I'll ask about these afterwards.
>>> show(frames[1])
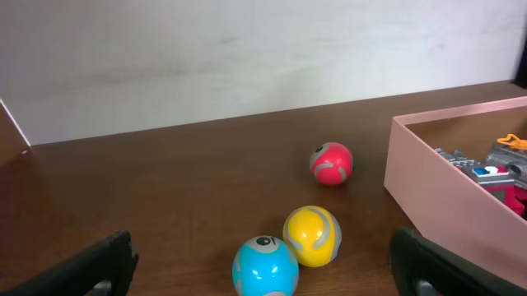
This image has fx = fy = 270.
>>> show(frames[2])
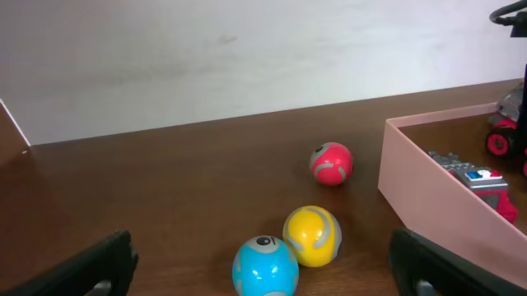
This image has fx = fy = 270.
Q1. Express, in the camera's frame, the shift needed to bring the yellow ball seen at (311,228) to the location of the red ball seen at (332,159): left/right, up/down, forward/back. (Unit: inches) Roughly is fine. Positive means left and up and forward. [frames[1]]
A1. (-2, 2, 4)

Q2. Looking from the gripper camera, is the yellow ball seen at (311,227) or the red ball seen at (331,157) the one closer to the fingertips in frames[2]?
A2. yellow ball

